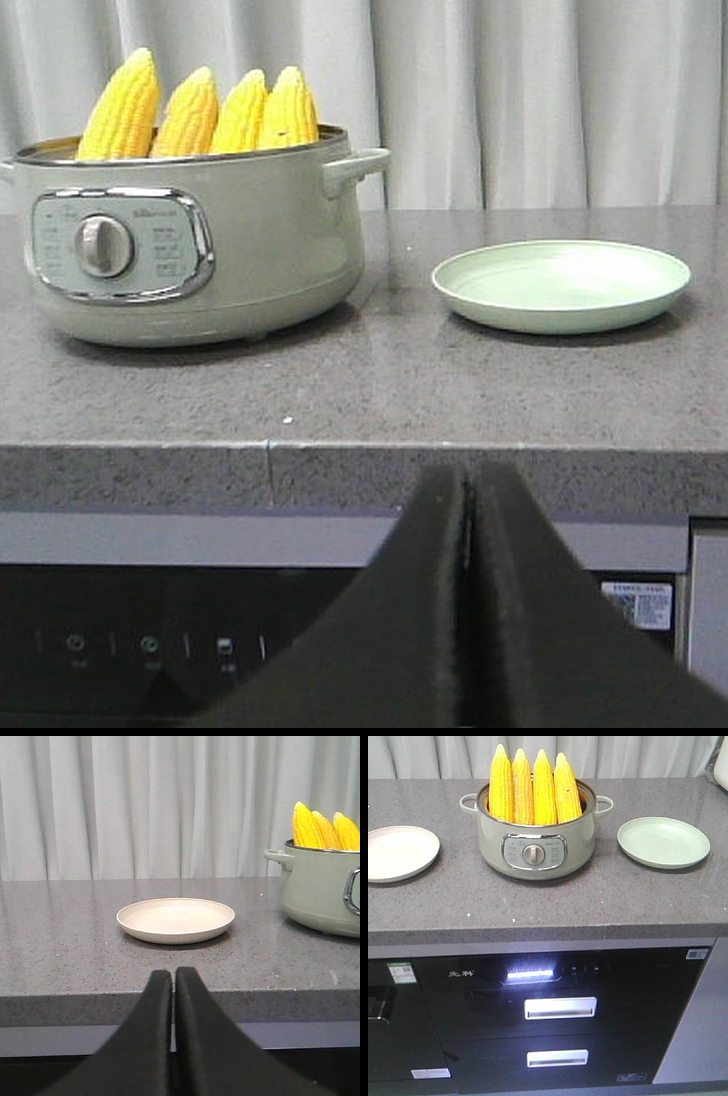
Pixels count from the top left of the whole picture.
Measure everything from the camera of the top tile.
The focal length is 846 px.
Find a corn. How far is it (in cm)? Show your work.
Location: (202, 111)
Edge pixels: (166, 108), (217, 122)
Span in the image = √((217 - 166)² + (122 - 108)²) = 53 px
Real span ≈ 4.1 cm
Distance = focal length · real span / span in the image = 846 · 4.1 / 53 = 65.4 cm
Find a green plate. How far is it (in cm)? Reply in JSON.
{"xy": [561, 285], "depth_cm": 69.3}
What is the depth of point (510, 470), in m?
0.115
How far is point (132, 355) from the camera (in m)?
0.579
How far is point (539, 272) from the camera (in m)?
0.714
